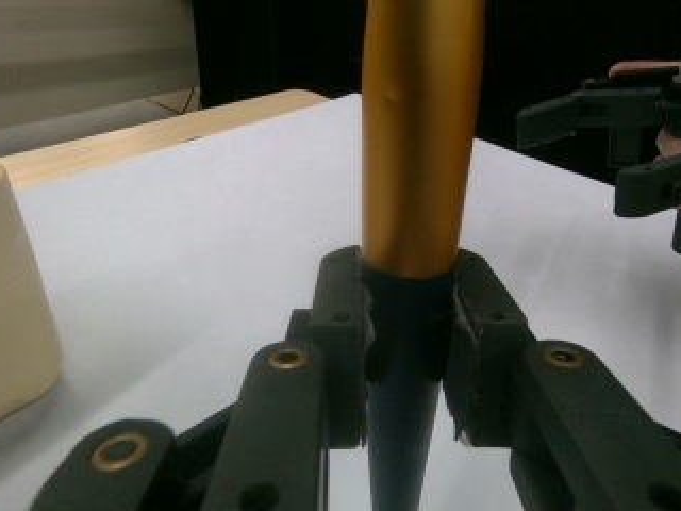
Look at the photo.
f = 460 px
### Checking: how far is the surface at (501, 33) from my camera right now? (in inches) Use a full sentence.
From where the picture was taken, the surface at (501, 33) is about 36.7 inches away.

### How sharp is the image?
The image is somewhat soft and grainy, though the main shapes are clear.

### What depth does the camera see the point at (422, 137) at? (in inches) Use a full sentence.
The distance between the camera and the point at (422, 137) comes out to 2.7 inches.

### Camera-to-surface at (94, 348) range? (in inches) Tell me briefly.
The surface at (94, 348) is at a depth of 9.5 inches.

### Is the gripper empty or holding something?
Holding something

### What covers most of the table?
A plain white sheet or surface

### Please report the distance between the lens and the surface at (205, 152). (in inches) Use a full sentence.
As far as I can tell, the surface at (205, 152) is 17.3 inches from the camera.

